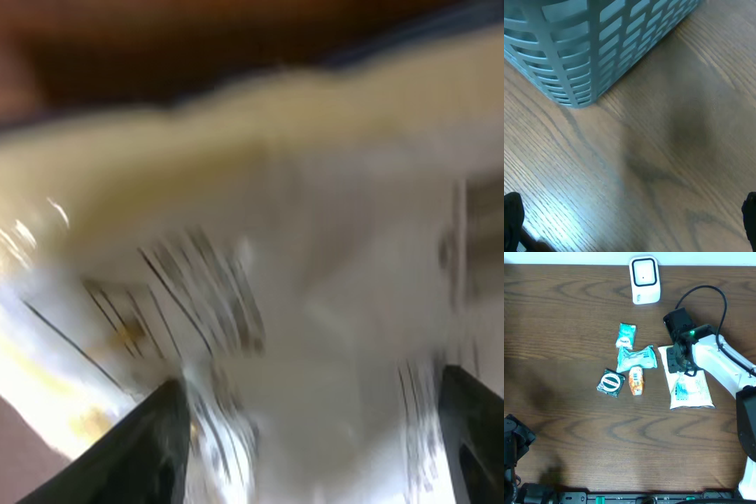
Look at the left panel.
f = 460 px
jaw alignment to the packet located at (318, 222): 0.00 m right, 0.04 m up
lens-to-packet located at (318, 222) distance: 0.09 m
